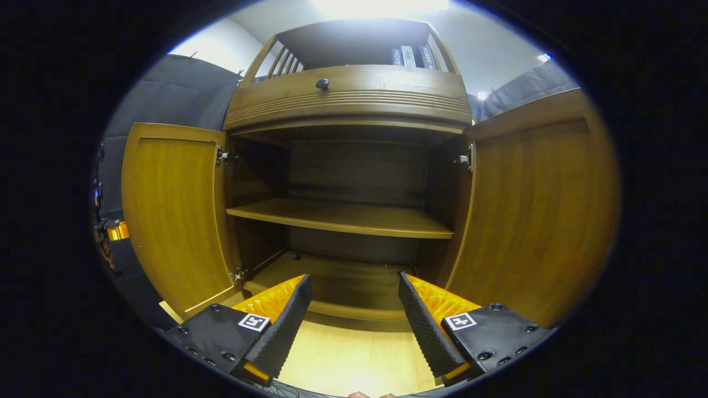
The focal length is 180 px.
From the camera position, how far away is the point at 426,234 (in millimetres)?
302

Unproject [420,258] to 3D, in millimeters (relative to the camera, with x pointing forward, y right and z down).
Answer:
(579, 234, 225)

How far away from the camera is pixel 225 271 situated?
0.369m

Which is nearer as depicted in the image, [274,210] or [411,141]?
[274,210]

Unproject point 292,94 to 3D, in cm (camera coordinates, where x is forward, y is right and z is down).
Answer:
(28.6, -12.9, -25.5)

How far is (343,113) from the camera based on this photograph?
0.911ft

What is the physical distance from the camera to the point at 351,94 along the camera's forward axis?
269 millimetres

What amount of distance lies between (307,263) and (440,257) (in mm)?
506

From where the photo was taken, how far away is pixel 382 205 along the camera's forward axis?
0.595m

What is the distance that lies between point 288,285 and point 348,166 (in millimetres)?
571

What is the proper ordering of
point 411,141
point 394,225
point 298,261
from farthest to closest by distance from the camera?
point 298,261
point 411,141
point 394,225

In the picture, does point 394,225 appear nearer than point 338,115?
No

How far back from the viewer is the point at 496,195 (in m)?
0.180

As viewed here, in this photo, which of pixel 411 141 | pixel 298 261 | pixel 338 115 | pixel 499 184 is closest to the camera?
pixel 499 184

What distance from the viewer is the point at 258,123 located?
31.1cm

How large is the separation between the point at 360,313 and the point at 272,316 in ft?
1.388

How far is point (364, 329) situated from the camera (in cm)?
42.6

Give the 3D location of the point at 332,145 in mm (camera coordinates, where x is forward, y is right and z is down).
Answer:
(638, -85, -251)

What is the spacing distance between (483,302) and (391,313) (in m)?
0.317

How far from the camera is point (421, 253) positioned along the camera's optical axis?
1.858 ft

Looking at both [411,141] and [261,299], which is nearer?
[261,299]

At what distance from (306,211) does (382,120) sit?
0.295 metres

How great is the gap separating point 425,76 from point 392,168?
409 mm
